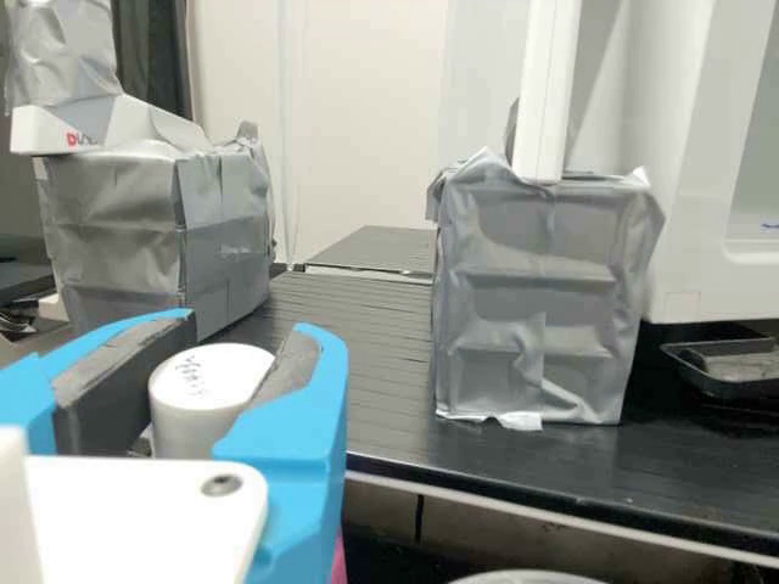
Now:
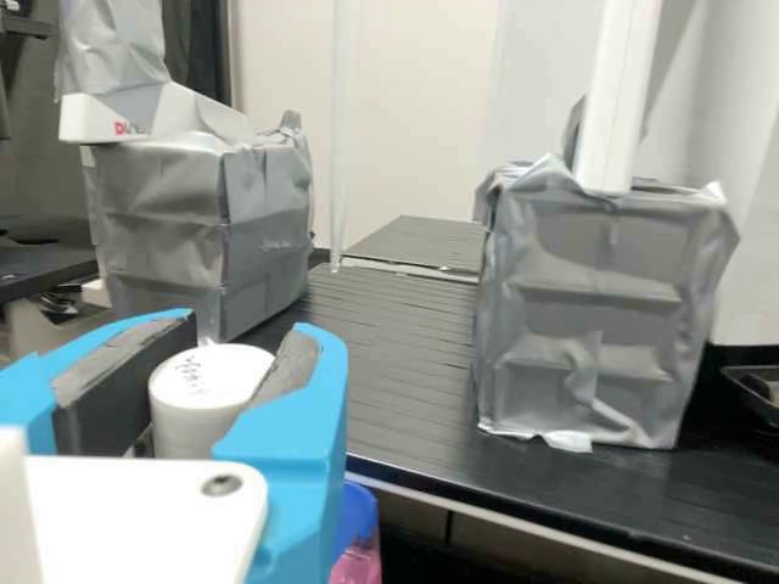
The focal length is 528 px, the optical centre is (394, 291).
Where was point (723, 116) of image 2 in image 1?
[648, 109]
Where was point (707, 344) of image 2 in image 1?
[643, 322]
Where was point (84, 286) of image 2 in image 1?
[41, 301]
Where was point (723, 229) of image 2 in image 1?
[649, 210]
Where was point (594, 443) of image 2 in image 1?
[545, 422]
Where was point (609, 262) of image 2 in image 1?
[548, 246]
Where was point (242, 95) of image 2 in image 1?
[203, 116]
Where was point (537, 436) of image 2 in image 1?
[491, 418]
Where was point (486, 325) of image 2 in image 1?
[438, 314]
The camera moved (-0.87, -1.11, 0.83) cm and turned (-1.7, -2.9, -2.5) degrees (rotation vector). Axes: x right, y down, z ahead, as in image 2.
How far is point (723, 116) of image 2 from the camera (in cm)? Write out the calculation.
Same point in image 1: (648, 109)
Lens distortion: small
Without the rotation = (648, 109) rotated by (1.7, 2.9, 2.5) degrees = (693, 98)
Parallax in x = 693 − 723 = -30 px
Pixels from centre = 693 − 394 = 299 px
Depth = (focal length × move right − pixels from centre × move ahead) ÷ parallax = (528 × (-0.87) − 299 × 0.83) ÷ (-30) = (-459.36 − 248.17) ÷ (-30) = -707.53 ÷ (-30) = 23.6 cm
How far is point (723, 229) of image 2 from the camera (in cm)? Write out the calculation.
Same point in image 1: (649, 210)
Lens distortion: small
Without the rotation = (649, 210) rotated by (1.7, 2.9, 2.5) degrees = (688, 204)
Parallax in x = 688 − 723 = -35 px
Pixels from centre = 688 − 394 = 294 px
Depth = (focal length × move right − pixels from centre × move ahead) ÷ parallax = (528 × (-0.87) − 294 × 0.83) ÷ (-35) = (-459.36 − 244.02) ÷ (-35) = -703.38 ÷ (-35) = 20.1 cm
